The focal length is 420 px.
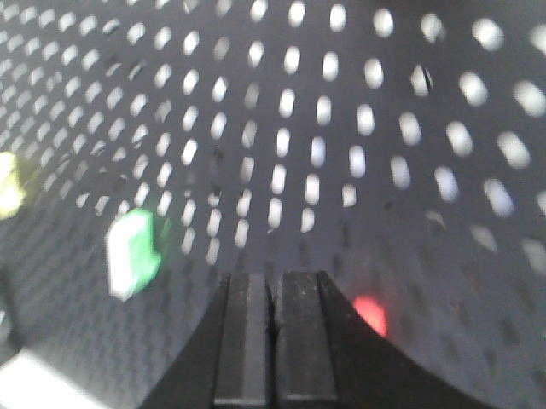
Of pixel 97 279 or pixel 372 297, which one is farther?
pixel 97 279

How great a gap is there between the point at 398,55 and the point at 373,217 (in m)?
0.059

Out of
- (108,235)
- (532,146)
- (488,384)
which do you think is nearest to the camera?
(532,146)

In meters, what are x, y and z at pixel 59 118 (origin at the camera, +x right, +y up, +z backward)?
(-0.117, 0.040, -0.233)

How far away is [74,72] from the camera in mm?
217

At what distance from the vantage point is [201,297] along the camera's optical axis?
22.0 cm

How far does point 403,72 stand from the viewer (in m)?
0.141

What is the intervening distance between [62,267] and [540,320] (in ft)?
0.854

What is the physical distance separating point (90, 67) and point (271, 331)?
0.177 m

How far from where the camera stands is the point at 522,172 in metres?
0.134

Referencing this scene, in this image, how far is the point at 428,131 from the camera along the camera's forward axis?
0.143 meters

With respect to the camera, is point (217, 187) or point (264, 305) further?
point (217, 187)

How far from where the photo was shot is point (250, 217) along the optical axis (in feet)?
0.622

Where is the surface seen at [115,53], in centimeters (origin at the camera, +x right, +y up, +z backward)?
(-7.4, 6.5, -20.0)

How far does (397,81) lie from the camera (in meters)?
0.143

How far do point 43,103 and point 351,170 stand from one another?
179 millimetres

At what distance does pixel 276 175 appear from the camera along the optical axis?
0.176m

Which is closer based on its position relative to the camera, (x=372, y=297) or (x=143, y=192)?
(x=372, y=297)

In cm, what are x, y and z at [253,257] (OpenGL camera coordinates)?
(-0.9, -3.1, -19.5)

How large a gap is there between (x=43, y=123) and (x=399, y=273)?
0.679ft

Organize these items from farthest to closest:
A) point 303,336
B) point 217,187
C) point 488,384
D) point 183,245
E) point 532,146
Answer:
1. point 183,245
2. point 217,187
3. point 488,384
4. point 532,146
5. point 303,336

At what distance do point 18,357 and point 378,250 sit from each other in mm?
336

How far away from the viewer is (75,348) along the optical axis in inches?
11.76
